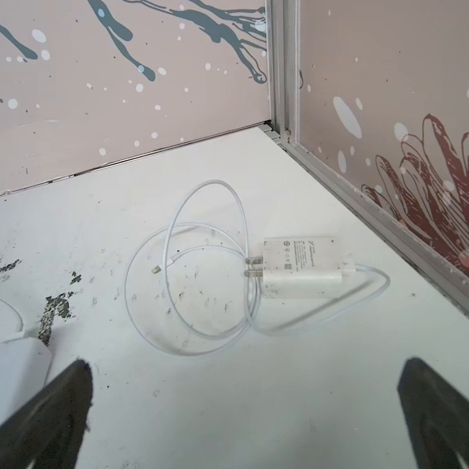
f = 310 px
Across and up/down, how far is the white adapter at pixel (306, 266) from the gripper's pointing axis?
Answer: Shift 0.046 m to the right and 0.063 m down.
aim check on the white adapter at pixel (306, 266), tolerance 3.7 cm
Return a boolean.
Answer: False
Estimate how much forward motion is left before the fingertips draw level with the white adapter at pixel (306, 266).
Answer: The white adapter at pixel (306, 266): 0.126 m.
